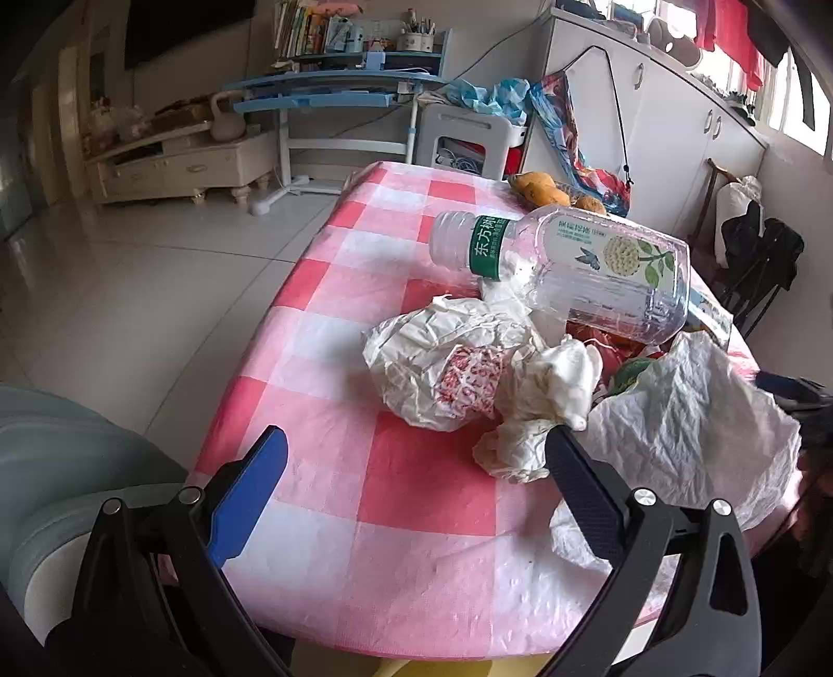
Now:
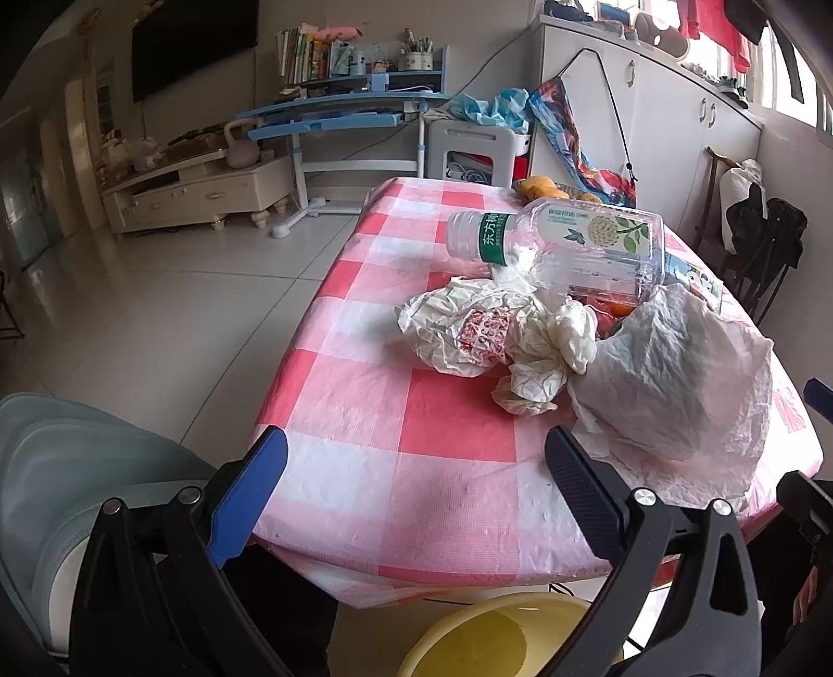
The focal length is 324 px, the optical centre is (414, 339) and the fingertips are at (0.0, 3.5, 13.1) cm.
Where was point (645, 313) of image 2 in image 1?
[665, 367]
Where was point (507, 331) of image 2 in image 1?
[499, 381]
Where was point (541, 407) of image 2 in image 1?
[530, 475]
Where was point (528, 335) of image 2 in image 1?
[524, 388]
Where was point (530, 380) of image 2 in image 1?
[521, 444]
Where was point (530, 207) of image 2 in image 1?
[536, 214]
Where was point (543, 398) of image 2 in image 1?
[534, 465]
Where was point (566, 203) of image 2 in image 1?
[579, 215]
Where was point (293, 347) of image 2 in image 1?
[240, 371]
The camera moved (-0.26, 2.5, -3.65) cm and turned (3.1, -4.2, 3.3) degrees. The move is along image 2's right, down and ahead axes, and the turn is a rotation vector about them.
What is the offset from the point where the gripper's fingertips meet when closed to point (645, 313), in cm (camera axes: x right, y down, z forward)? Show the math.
In image 1: (665, 367)
Lens distortion: too large to triangulate
Depth ≈ 13.6 cm
Right of the camera ≈ 12.0 cm
Down from the camera ≈ -1.3 cm
From the fingertips = (right, down, depth) − fingertips = (12.0, -1.3, 13.6) − (0.0, 3.5, 13.1) = (12.0, -4.8, 0.5) cm
Would closing now pinch that exact spot? no
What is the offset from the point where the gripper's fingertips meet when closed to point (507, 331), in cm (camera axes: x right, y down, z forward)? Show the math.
In image 1: (499, 381)
Lens distortion: small
Without the rotation = (499, 381) rotated by (-3.1, 4.2, -3.3) degrees = (529, 394)
Parallax in y = 394 − 331 = 63 px
Pixels from centre = 394 − 339 = 55 px
Depth = (focal length × move down − pixels from centre × move ahead) / parallax = (324 × 2.5 − 55 × (-3.65)) / 63 = (810 − (-200.75)) / 63 = 1010.75 / 63 = 16.0 cm
Right of the camera = (x − centre x) × depth / focal length = (507 − 414) × 16.0 / 324 = 4.6 cm
Down from the camera = (y − centre y) × depth / focal length = (331 − 339) × 16.0 / 324 = -0.4 cm
From the fingertips = (right, down, depth) − fingertips = (4.6, -0.4, 16.0) − (0.0, 3.5, 13.1) = (4.6, -3.9, 2.9) cm
Would closing now pinch that exact spot? no
